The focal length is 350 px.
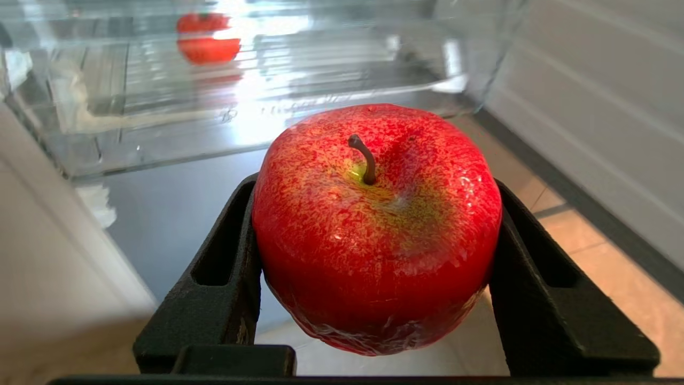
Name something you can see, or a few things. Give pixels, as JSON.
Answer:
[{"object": "shiny red apple", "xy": [374, 251]}, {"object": "tangerine", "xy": [208, 43]}]

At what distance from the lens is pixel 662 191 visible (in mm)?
299

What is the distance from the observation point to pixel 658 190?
11.86 inches

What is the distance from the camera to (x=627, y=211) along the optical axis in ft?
1.083
